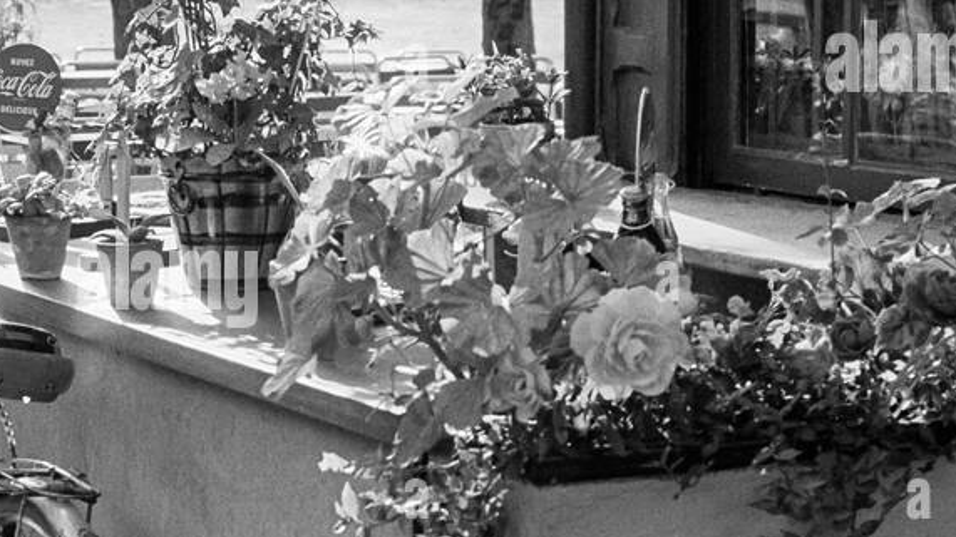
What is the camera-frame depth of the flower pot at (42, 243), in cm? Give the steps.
Edges: (38, 214), (38, 282)
Real size parallel to the image plane: about 13.6 cm
Size in pixels = 282 - 214 = 68 px
Focal length: about 2780 px
Distance from the camera = focal length * real size / size in pixels = 2780 * 13.6 / 68 = 556.0 cm
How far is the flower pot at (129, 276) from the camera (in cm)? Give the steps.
Edges: (120, 229), (120, 314)
Real size parallel to the image plane: about 15.4 cm
Size in pixels = 314 - 229 = 85 px
Distance from the camera = focal length * real size / size in pixels = 2780 * 15.4 / 85 = 503.7 cm
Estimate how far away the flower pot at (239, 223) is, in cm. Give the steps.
Edges: (233, 157), (232, 311)
Real size parallel to the image plane: about 28.3 cm
Size in pixels = sqrt((233 - 232)^2 + (311 - 157)^2) = 154 px
Distance from the camera = focal length * real size / size in pixels = 2780 * 28.3 / 154 = 510.9 cm
